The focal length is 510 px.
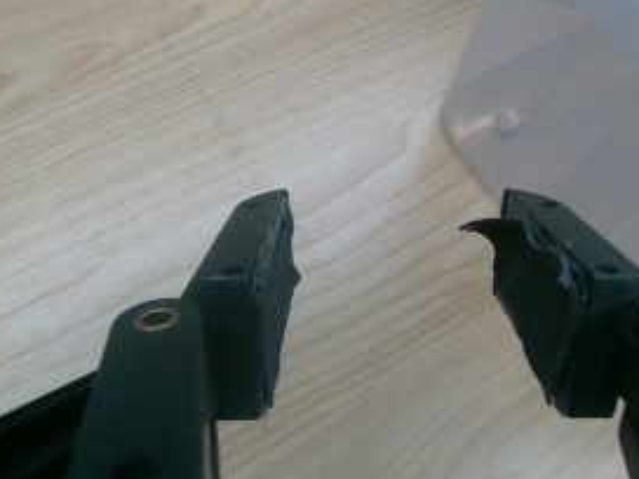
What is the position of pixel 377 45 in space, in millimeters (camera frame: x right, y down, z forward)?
(26, -88, 229)

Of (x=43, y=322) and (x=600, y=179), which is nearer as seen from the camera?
(x=600, y=179)

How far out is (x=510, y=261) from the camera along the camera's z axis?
0.347 feet

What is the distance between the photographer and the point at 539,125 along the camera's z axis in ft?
0.531

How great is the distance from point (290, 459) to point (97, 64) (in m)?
0.173

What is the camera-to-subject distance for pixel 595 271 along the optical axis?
7.7cm

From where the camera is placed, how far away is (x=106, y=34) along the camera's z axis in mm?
225

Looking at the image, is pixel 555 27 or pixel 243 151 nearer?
pixel 555 27

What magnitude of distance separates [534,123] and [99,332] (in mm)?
160

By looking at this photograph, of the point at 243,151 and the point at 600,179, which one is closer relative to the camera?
the point at 600,179

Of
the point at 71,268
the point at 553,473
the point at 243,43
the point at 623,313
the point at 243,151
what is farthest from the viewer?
the point at 243,43

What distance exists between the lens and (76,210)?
0.192m

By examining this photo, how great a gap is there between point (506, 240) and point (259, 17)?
17.3cm

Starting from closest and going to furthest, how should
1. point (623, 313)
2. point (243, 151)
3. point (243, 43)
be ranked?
point (623, 313)
point (243, 151)
point (243, 43)

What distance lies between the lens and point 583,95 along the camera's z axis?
5.52 inches

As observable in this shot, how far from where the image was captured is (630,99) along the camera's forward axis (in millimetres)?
127

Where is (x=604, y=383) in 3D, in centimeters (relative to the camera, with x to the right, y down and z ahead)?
(4.7, 2.4, 8.0)

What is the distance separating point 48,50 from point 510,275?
20.9cm

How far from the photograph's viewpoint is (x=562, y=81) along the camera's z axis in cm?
14.4

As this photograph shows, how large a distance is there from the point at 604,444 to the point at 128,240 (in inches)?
7.13

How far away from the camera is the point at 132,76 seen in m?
0.217

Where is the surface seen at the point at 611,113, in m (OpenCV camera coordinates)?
(0.081, -0.035, 0.135)

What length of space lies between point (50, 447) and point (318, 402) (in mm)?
109
